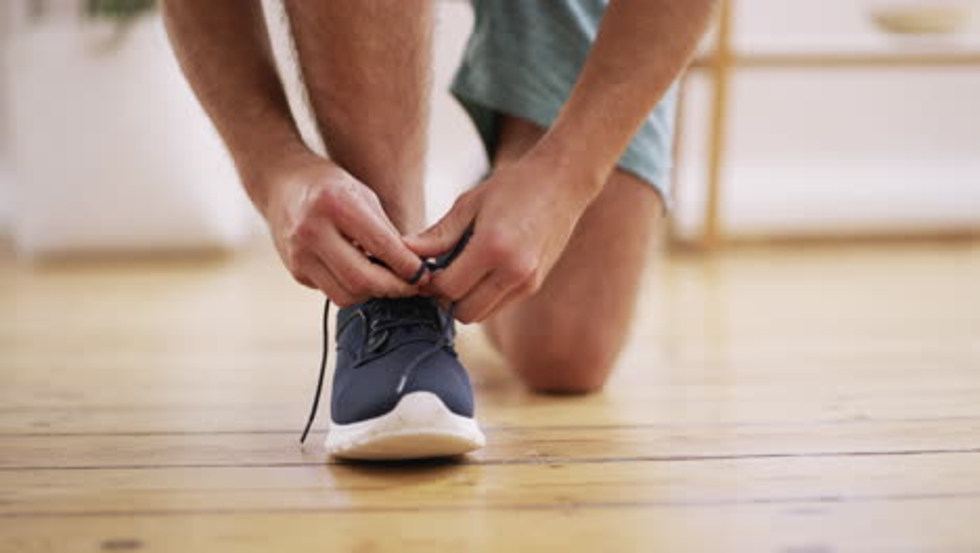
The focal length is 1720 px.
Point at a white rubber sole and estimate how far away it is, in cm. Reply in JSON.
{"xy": [407, 432], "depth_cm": 122.3}
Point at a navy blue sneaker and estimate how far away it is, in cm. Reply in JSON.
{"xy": [398, 384], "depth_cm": 123.7}
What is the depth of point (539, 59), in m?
1.581
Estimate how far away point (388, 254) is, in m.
1.227
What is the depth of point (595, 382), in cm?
157.6
